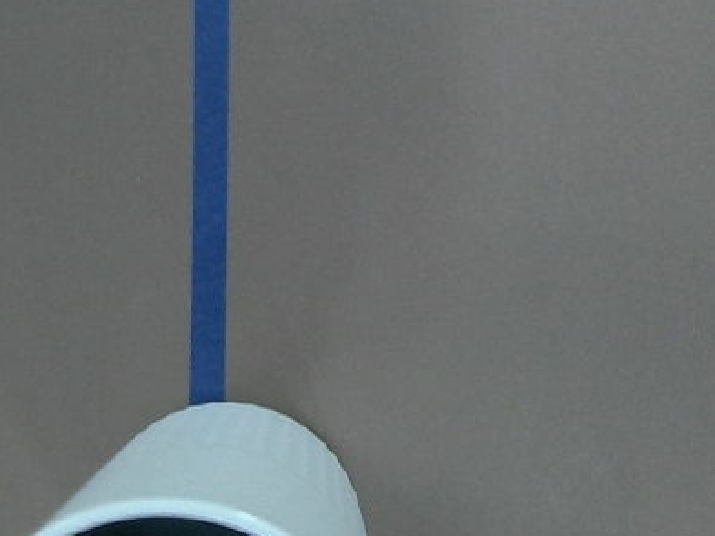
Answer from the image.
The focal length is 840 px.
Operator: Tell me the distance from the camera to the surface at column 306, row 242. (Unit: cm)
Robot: 24 centimeters
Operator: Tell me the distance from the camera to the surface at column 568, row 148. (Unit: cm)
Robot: 24 centimeters
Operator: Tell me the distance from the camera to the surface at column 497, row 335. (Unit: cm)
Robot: 24 centimeters
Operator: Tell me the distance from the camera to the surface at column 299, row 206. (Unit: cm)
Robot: 24 centimeters
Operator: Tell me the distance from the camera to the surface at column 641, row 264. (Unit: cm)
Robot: 24 centimeters
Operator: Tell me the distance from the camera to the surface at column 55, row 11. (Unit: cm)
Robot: 23 centimeters
